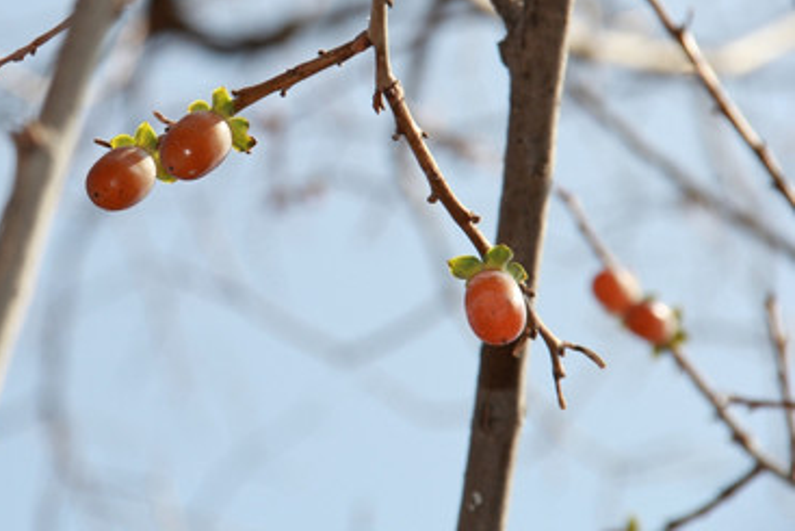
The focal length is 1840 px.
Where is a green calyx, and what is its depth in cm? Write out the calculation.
Location: (488, 265)
Edges: (449, 265), (520, 265)
Span in the image = 520 - 449 = 71 px
Physical span: about 2.0 cm
Depth = focal length * physical span / span in the image = 1840 * 2.0 / 71 = 51.8 cm
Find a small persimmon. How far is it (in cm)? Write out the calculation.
Location: (494, 306)
Edges: (484, 272), (505, 343)
Span in the image = sqrt((505 - 484)^2 + (343 - 272)^2) = 74 px
Physical span: about 2.0 cm
Depth = focal length * physical span / span in the image = 1840 * 2.0 / 74 = 49.7 cm
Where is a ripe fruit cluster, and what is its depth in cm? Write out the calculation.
Location: (167, 152)
Edges: (89, 191), (241, 118)
Span in the image = sqrt((241 - 89)^2 + (191 - 118)^2) = 169 px
Physical span: about 4.8 cm
Depth = focal length * physical span / span in the image = 1840 * 4.8 / 169 = 52.3 cm
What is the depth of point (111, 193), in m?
0.523
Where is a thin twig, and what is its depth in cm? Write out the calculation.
Location: (434, 170)
Edges: (386, 89), (484, 256)
Span in the image = sqrt((484 - 386)^2 + (256 - 89)^2) = 194 px
Physical span: about 5.0 cm
Depth = focal length * physical span / span in the image = 1840 * 5.0 / 194 = 47.4 cm
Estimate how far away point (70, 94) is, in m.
0.570
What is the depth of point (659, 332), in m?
0.727
